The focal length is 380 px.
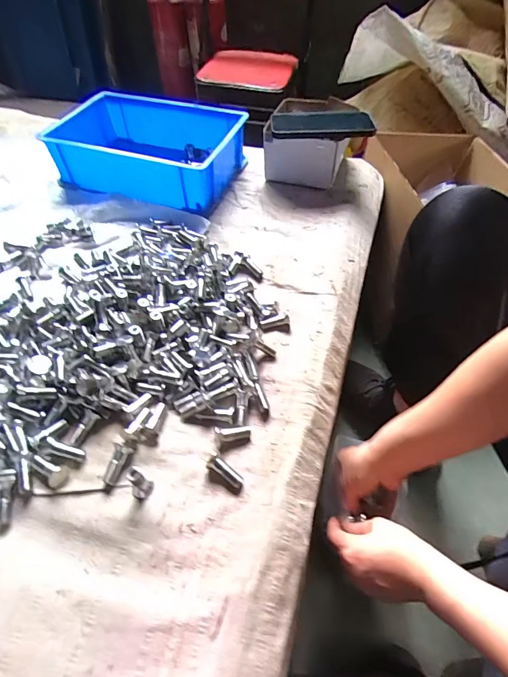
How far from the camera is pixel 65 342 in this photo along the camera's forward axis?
1.395 ft

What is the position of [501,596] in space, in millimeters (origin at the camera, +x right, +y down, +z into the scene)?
(198, 206, 304)

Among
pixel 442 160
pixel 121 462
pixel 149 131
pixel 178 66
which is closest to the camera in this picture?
pixel 121 462

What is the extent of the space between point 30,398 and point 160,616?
0.765 feet

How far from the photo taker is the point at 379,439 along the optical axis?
0.412 meters

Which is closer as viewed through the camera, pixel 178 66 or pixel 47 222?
pixel 47 222

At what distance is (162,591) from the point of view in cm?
29.6

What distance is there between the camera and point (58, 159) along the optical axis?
2.104 feet

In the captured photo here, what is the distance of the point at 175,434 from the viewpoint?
0.376 m

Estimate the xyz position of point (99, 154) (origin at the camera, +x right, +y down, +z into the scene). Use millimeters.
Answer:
(-243, -289, 597)

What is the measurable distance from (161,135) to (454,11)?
96.7 cm

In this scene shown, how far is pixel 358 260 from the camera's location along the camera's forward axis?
1.845ft

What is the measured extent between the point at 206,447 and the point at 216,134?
0.596 meters

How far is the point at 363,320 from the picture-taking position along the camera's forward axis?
2.559 feet

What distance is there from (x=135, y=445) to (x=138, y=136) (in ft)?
2.157

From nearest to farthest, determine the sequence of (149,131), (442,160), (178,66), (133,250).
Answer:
(133,250) < (149,131) < (442,160) < (178,66)

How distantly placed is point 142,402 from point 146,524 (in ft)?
0.394

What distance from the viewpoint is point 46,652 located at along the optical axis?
0.272 m

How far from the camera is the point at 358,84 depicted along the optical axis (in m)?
1.290

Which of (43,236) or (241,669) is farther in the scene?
(43,236)

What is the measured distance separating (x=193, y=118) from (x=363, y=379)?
575 millimetres

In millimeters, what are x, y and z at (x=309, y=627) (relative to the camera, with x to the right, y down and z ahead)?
(76, 398, 523)

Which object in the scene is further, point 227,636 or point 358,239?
point 358,239
